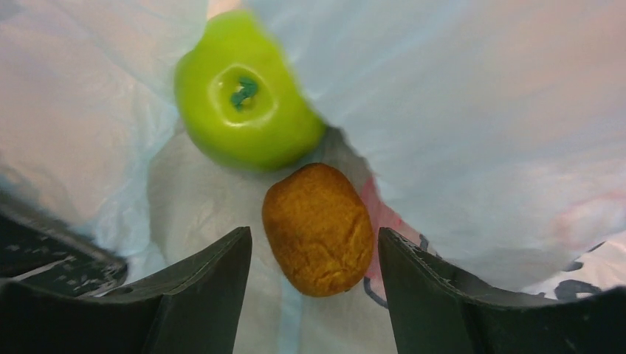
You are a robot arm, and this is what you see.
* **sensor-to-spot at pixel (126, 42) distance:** 19.9 centimetres
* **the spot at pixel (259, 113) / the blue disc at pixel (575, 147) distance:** not visible
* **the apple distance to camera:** 14.6 centimetres
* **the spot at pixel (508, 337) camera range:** 5.0 centimetres
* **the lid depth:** lid not visible
